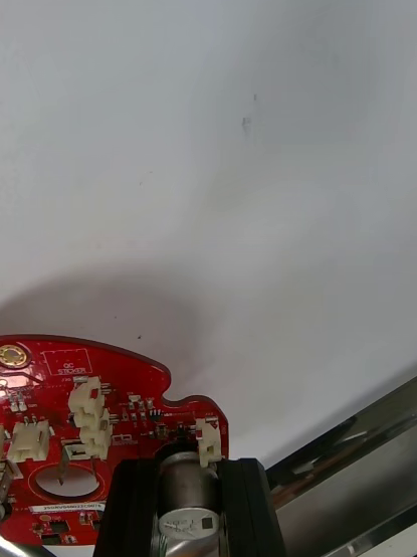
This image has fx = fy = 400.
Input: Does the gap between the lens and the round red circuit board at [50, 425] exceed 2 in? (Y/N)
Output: Y
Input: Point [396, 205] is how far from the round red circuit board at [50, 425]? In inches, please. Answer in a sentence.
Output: The round red circuit board at [50, 425] and point [396, 205] sit about 4.7 in from each other.
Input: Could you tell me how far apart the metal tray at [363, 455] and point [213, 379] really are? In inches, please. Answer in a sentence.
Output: A straight line from the metal tray at [363, 455] to point [213, 379] would be 2.6 in long.
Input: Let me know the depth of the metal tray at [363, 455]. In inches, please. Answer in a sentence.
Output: The metal tray at [363, 455] lies at roughly 5.8 in from the camera.
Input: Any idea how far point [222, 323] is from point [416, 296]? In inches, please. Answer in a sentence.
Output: A straight line from point [222, 323] to point [416, 296] would be 2.7 in long.
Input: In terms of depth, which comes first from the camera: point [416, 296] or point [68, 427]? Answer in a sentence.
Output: In this photo, of point [416, 296] and point [68, 427], the one closer to the camera is point [68, 427].
